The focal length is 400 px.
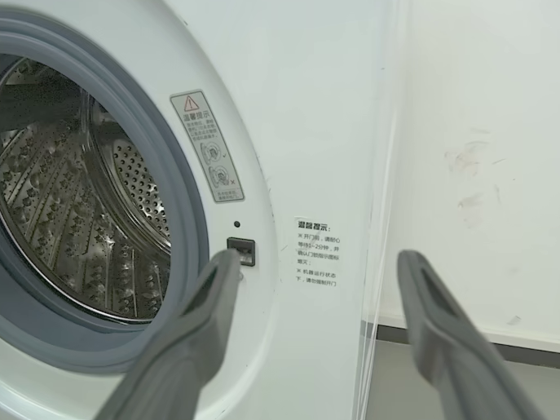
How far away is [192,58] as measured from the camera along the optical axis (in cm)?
28.2

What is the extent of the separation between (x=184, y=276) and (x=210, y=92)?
0.150 metres

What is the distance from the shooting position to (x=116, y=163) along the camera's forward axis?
80.4cm

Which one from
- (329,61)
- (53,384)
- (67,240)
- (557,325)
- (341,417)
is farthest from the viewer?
(557,325)

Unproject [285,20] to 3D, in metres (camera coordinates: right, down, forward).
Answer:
(0.004, -0.110, 0.240)

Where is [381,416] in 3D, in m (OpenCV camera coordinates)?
(0.198, 0.406, 0.746)

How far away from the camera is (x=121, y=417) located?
6.5 centimetres

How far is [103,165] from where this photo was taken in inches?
31.06

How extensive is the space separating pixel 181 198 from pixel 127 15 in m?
0.130

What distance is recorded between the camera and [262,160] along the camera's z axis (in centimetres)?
27.0

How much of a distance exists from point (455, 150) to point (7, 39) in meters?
0.737

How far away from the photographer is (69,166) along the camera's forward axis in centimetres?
74.8

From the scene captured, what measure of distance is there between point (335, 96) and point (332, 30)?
0.118 ft

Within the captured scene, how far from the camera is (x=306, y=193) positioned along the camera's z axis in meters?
0.267

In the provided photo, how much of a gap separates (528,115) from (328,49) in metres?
0.675

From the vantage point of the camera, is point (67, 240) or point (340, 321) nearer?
point (340, 321)

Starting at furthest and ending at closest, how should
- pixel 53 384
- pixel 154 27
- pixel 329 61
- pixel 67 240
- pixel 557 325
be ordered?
1. pixel 557 325
2. pixel 67 240
3. pixel 53 384
4. pixel 154 27
5. pixel 329 61

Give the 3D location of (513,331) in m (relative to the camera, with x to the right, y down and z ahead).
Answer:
(0.528, 0.274, 0.848)

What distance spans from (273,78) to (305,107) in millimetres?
26

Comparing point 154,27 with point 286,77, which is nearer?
point 286,77

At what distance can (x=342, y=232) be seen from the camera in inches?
10.54

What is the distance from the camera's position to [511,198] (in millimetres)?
786
